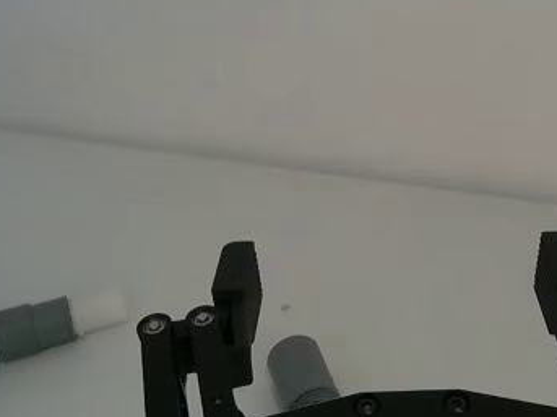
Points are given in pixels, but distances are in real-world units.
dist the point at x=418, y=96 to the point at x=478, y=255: 121 mm
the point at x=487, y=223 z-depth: 430 mm
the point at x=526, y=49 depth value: 397 mm
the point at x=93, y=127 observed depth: 546 mm
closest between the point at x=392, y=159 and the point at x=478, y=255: the point at x=478, y=255
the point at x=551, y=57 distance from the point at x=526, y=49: 17 mm
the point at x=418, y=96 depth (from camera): 441 mm
